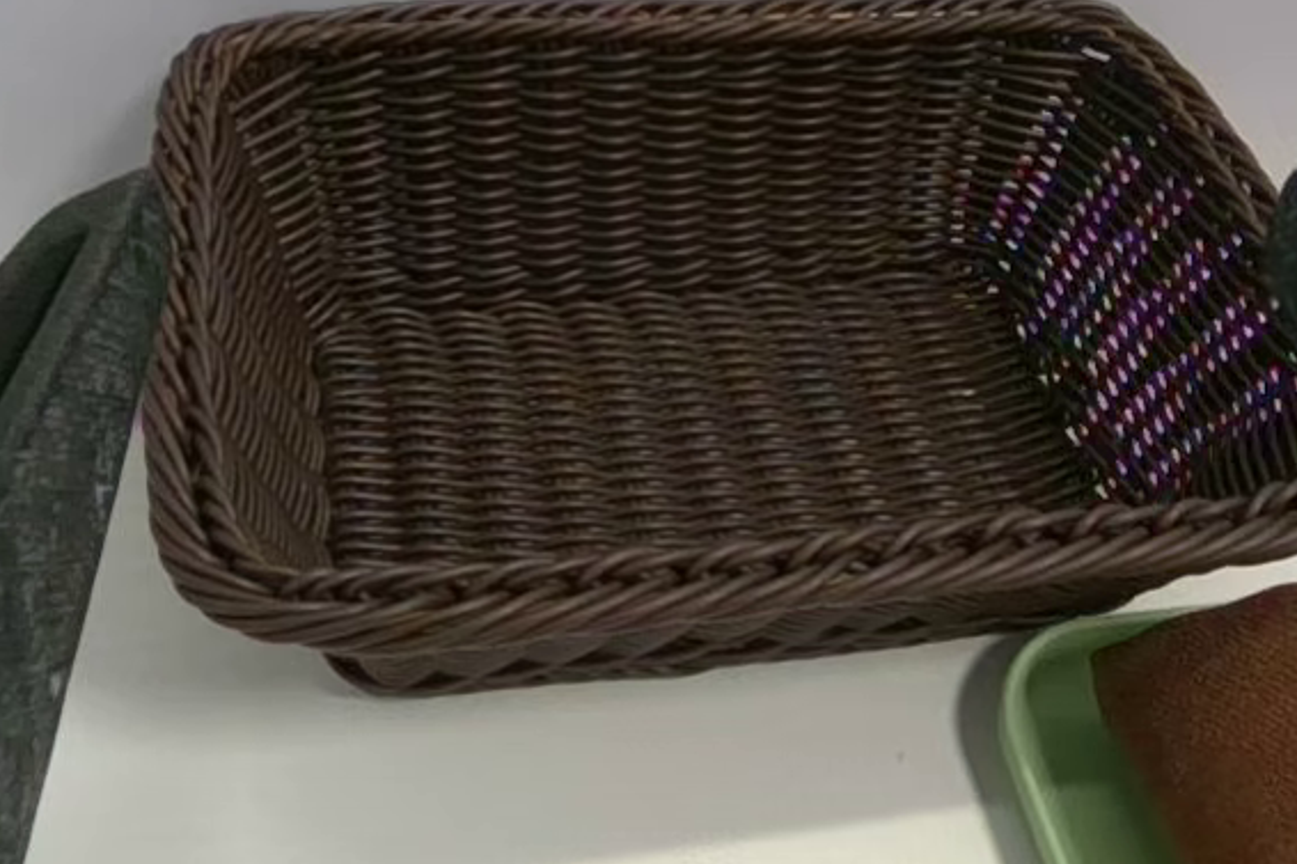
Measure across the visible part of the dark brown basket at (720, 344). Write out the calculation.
Physical span ~ 18.8 cm
Edges: (718, 1), (768, 657)
Apparent span = sqrt((768 - 718)**2 + (657 - 1)**2) = 658 px
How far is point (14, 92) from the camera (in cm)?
43.2
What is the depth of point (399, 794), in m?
0.374
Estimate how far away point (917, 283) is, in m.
0.507
